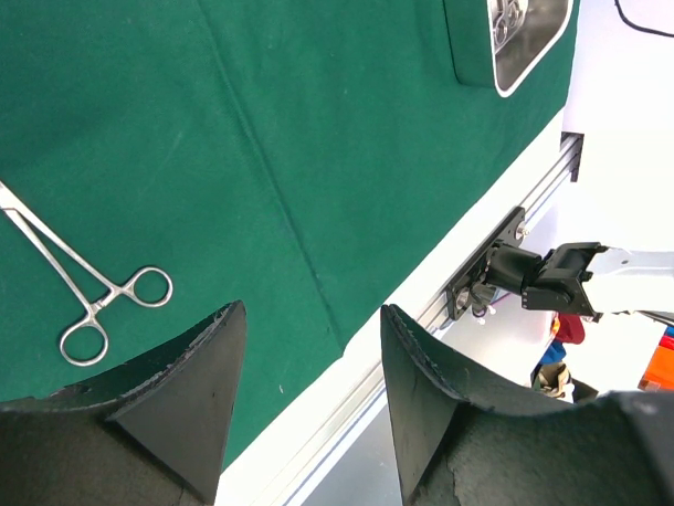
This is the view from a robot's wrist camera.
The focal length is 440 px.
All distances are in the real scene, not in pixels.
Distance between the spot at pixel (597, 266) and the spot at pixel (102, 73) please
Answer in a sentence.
A straight line from the spot at pixel (597, 266) to the spot at pixel (102, 73) would be 51.6 centimeters long.

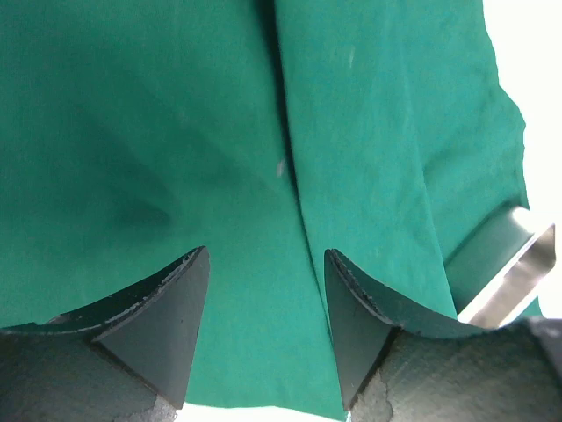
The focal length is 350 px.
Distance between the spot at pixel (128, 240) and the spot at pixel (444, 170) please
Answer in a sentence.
A straight line from the spot at pixel (128, 240) to the spot at pixel (444, 170) would be 20.6 centimeters long.

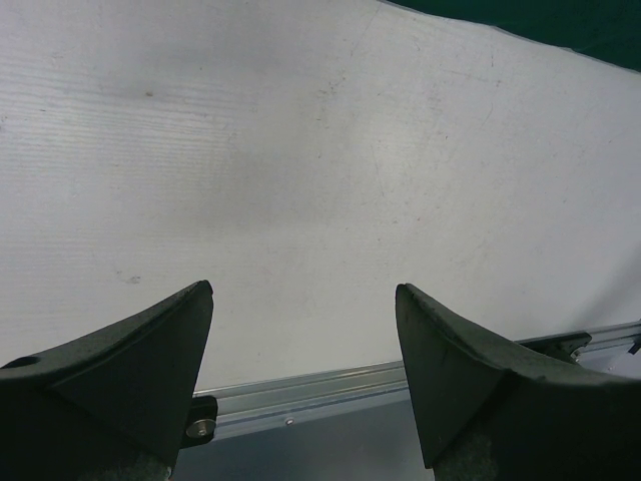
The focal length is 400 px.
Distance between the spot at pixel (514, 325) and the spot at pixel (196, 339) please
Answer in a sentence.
A straight line from the spot at pixel (514, 325) to the spot at pixel (196, 339) would be 50.7 centimeters long.

